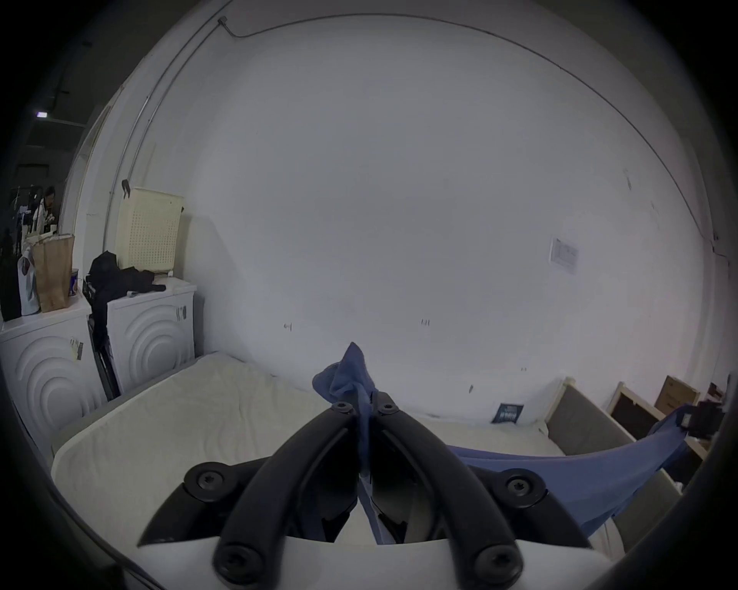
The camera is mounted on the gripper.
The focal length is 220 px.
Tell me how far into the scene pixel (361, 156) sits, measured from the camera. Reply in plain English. From where the picture was taken, pixel (361, 156) is about 35.5in away.
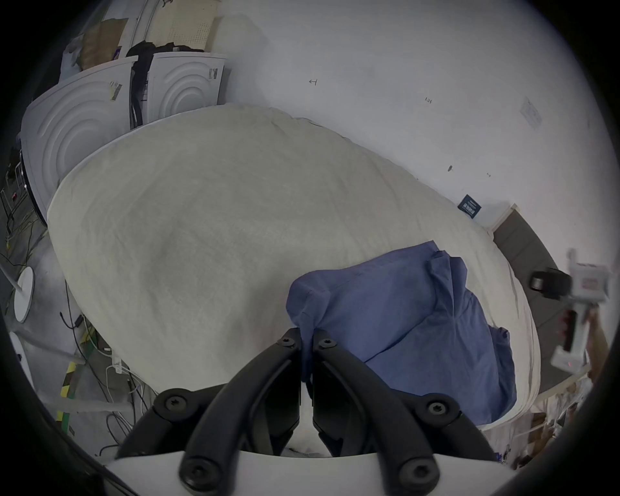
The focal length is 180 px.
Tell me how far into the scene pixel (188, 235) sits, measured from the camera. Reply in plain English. From where the picture was taken, pixel (188, 235) is about 8.9in away.
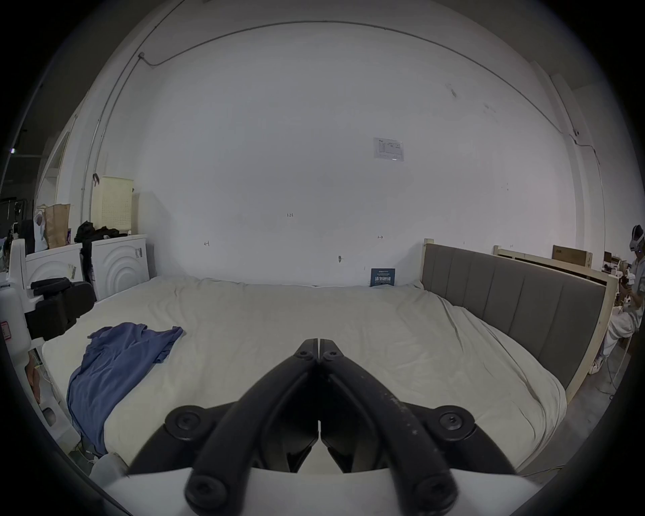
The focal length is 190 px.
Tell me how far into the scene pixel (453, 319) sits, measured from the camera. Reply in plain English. From where the picture was taken, pixel (453, 319) is about 25.6in away.
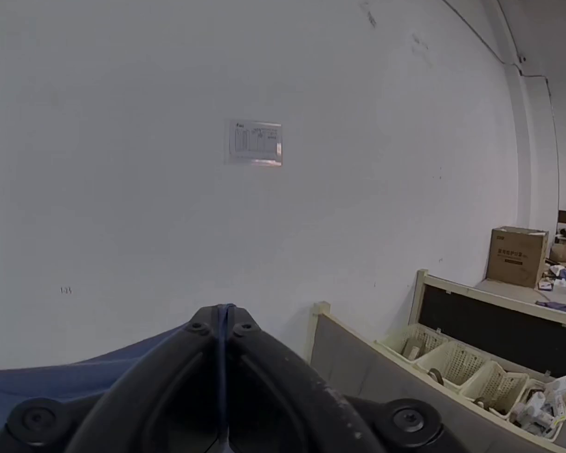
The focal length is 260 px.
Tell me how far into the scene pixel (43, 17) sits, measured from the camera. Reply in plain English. From where the picture was taken, pixel (43, 17) is about 17.4in away.
